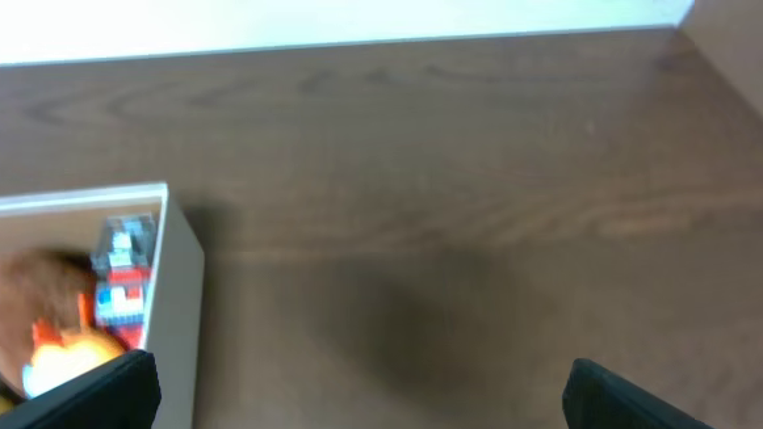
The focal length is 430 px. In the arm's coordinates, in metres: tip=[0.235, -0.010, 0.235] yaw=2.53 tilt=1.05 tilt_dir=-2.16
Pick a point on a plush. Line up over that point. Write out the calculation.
Plush: at (24, 286)
Where the gripper would land: below the image
Error right in the image ≈ -0.230 m
Error up in the image ≈ 0.109 m
Image right, in the arm's axes = (cos(yaw), sin(yaw)) = (cos(2.53), sin(2.53)) = (-0.819, 0.574)
Image up, in the arm's axes = (-sin(yaw), cos(yaw)) = (-0.574, -0.819)
Move = error right × image right + error up × image up = -0.230 × (-0.819, 0.574) + 0.109 × (-0.574, -0.819) = (0.126, -0.221) m
New position = tip + move = (0.235, -0.010) + (0.126, -0.221) = (0.361, -0.231) m
Length of the move = √(0.126² + (-0.221)²) = 0.254 m
Already lined up (within 0.02 m)? 0.254 ≥ 0.02, so no
